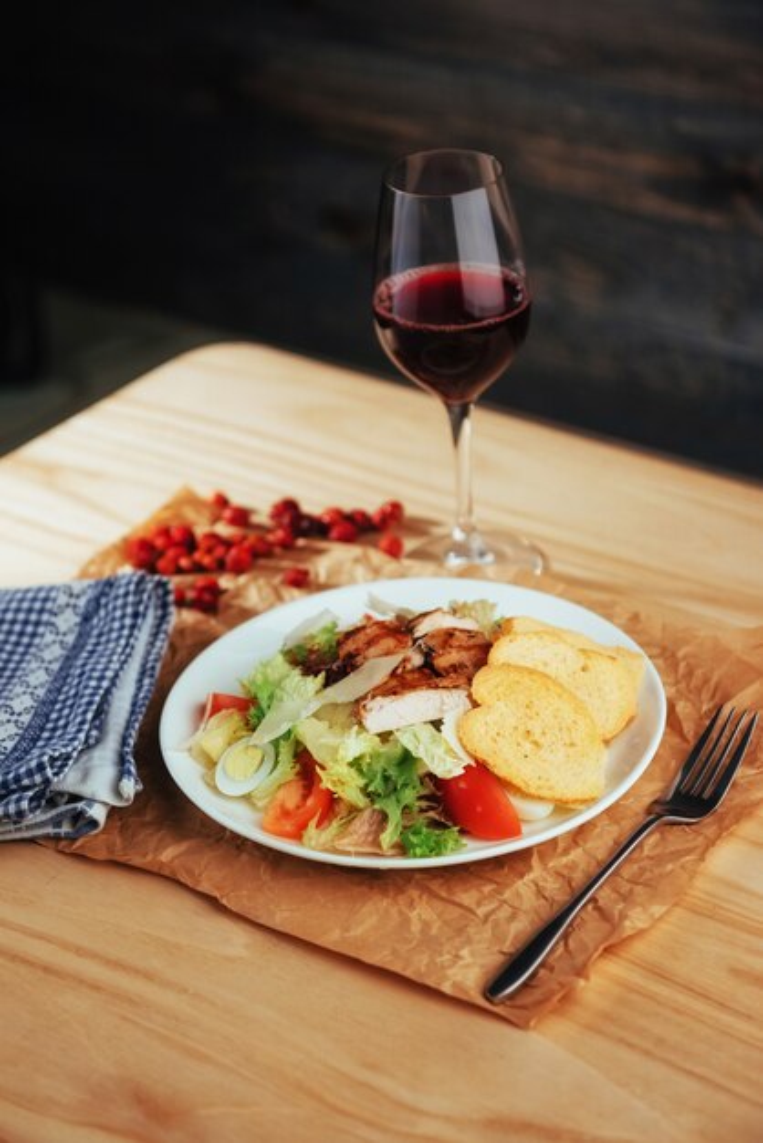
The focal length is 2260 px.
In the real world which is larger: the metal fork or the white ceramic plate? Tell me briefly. That's the white ceramic plate.
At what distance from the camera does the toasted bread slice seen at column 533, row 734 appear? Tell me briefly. 108.0 centimetres, roughly.
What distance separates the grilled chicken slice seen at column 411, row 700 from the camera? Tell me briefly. I'd say 110.1 centimetres.
